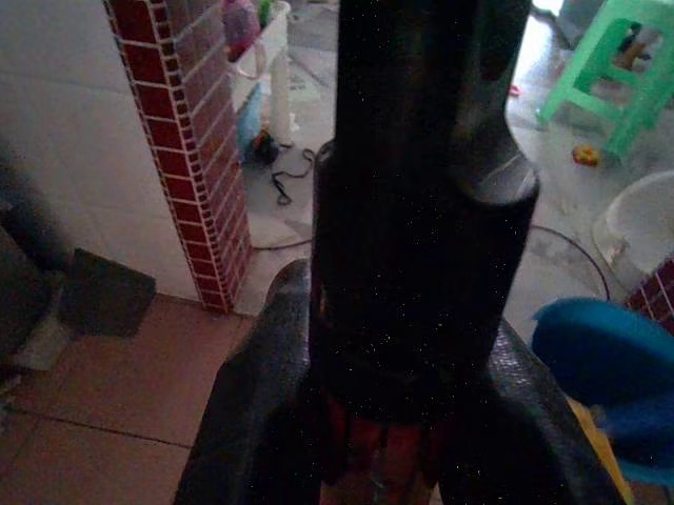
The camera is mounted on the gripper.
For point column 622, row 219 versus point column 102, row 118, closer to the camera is point column 102, row 118.
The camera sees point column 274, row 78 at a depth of 1151 millimetres.
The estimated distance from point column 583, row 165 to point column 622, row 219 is 319 millimetres.
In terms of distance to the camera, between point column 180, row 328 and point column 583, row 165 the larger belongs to point column 583, row 165.
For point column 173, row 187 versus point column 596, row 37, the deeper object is point column 596, row 37.
